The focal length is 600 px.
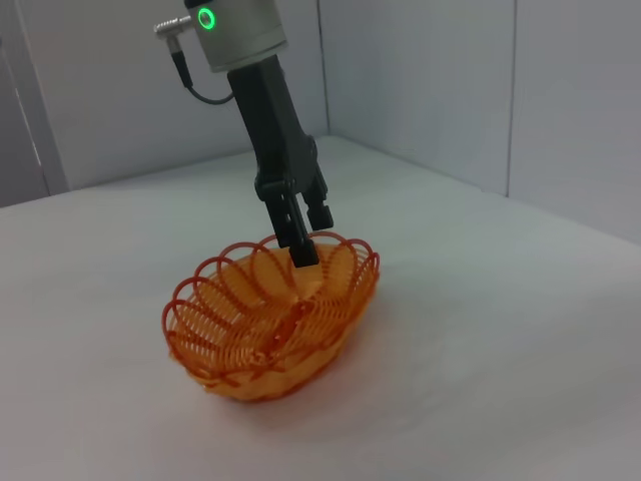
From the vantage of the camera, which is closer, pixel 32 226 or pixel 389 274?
pixel 389 274

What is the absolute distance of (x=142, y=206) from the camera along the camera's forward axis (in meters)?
0.74

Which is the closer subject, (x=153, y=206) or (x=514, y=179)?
(x=514, y=179)

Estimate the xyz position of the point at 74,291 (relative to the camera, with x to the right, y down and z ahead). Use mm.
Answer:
(-223, 43, 541)

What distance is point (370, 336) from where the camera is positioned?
1.418 feet

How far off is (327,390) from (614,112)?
334mm

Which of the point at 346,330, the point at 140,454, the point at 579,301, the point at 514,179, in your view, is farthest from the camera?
the point at 514,179

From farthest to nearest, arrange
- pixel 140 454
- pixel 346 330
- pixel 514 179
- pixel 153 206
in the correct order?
pixel 153 206 > pixel 514 179 > pixel 346 330 > pixel 140 454

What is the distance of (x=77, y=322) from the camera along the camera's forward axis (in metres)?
0.49

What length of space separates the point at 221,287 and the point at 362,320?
0.11 m

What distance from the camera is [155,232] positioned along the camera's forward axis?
65.1 cm

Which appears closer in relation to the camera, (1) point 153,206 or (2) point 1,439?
(2) point 1,439

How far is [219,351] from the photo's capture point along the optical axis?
37.9cm

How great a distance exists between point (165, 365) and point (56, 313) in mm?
142

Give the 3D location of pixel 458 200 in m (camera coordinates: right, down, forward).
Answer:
(0.142, -0.044, 0.656)

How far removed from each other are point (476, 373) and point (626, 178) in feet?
0.80

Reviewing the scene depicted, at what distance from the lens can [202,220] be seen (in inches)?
26.51

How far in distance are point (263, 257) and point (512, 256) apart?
0.734ft

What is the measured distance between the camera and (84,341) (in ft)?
1.51

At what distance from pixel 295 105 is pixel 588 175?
1.656ft

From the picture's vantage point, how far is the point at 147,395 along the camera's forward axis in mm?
394

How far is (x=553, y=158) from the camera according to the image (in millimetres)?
577

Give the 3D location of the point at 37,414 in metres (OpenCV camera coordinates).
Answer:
(-0.182, 0.109, 0.386)
